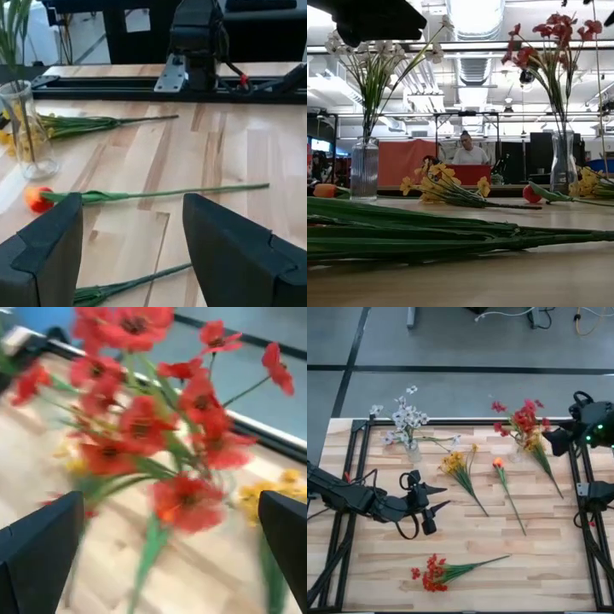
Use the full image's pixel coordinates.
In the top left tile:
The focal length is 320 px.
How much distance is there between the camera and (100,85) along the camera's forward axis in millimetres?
691

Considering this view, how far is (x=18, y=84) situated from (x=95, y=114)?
0.734ft

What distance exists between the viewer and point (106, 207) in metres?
0.421

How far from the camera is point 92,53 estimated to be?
3190 mm

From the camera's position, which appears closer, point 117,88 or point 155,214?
point 155,214

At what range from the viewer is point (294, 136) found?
0.519m

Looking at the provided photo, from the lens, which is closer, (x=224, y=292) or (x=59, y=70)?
(x=224, y=292)

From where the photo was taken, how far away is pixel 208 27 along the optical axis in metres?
0.530

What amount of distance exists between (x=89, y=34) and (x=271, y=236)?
149.64 inches

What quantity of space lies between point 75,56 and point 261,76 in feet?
9.210

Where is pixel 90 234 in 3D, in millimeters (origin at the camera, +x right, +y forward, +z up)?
(-77, 386, -98)

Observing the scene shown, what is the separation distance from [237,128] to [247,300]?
19.40 inches

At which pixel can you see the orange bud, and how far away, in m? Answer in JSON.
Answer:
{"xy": [40, 199], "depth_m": 0.400}

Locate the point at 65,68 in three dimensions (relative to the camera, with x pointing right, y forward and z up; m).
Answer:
(-0.227, 0.809, 0.219)

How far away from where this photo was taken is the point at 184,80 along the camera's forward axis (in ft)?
2.131

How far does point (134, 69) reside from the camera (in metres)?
0.763

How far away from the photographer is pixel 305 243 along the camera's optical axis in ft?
1.199

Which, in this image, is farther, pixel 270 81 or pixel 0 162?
pixel 270 81
